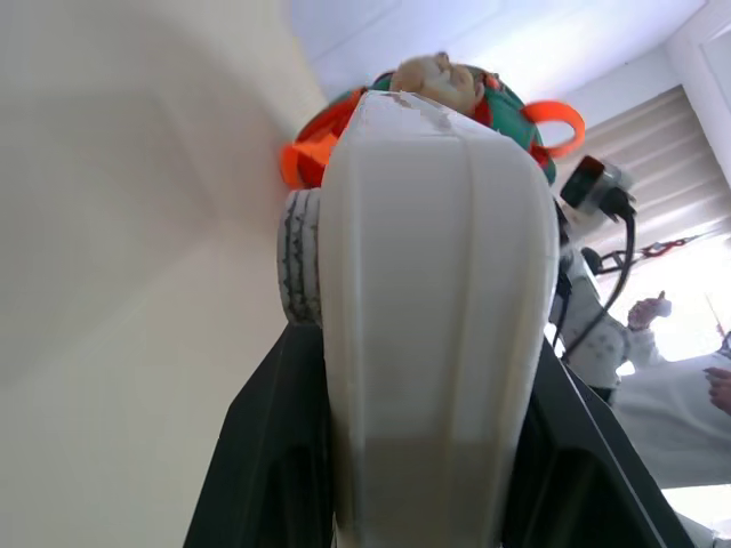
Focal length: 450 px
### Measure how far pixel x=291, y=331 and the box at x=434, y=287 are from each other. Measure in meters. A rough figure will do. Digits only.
0.03

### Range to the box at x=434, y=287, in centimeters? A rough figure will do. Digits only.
6

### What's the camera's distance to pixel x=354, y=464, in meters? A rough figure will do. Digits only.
0.06

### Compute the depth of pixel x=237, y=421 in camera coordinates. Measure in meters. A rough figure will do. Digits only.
0.06

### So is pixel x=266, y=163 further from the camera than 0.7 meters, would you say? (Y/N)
N

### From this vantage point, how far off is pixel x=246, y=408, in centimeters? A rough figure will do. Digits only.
6

